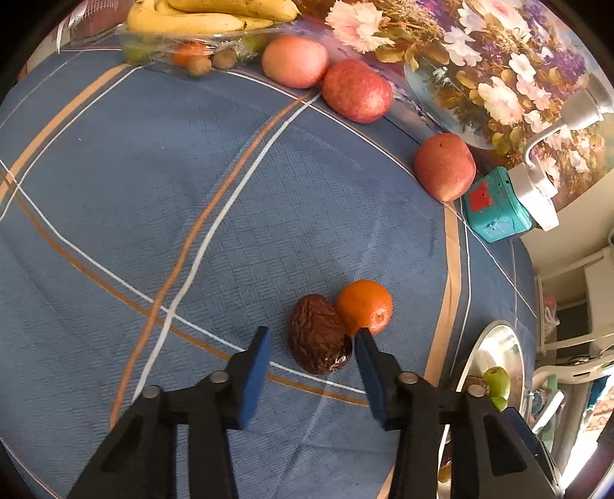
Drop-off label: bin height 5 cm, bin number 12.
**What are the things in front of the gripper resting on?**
They are resting on a table covered with a blue cloth that has brown and white lines.

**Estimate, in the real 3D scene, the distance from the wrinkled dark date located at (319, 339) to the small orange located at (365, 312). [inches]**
1.2

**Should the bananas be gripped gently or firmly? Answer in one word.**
Gently

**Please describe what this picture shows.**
A black two-fingered gripper reaches toward a dark wrinkled fruit and a small orange one on a blue cloth, with bananas and other fruit around the edges of the table.

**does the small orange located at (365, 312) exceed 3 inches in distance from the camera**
yes

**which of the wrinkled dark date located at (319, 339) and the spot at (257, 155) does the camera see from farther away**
spot at (257, 155)

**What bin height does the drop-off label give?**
The label gives a bin height of 5 cm.

